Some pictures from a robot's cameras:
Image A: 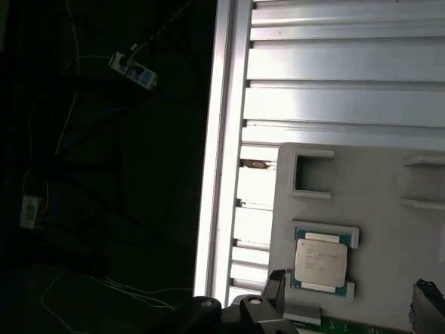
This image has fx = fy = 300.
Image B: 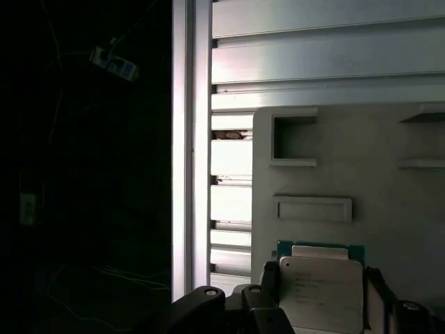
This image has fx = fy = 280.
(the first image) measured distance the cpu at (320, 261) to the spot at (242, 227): 78 mm
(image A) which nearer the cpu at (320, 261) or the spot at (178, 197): The cpu at (320, 261)
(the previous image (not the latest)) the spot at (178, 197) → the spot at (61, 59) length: 789 mm
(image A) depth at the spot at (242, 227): 290 mm
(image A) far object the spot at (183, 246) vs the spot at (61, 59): The spot at (61, 59)
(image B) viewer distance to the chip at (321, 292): 141 mm
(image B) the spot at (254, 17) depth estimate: 224 mm
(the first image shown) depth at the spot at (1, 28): 1300 mm
